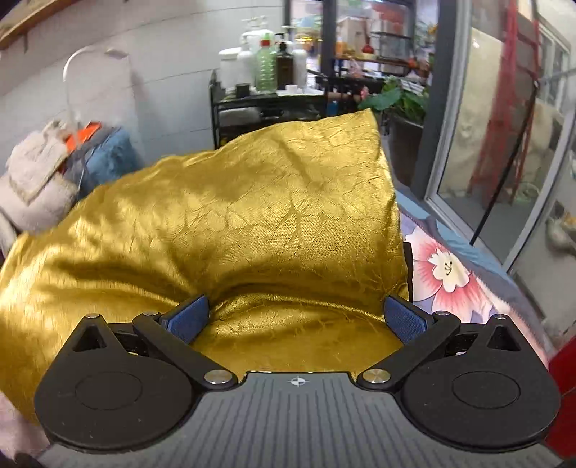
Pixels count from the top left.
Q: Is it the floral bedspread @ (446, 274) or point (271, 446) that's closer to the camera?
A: point (271, 446)
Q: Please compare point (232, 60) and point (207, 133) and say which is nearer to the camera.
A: point (232, 60)
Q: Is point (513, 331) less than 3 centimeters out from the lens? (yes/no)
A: no
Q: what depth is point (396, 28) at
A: approx. 287.6 centimeters
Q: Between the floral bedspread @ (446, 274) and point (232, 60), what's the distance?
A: approx. 82.5 centimeters
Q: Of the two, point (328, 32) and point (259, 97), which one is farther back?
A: point (328, 32)
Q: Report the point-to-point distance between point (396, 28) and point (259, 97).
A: approx. 375.2 centimeters
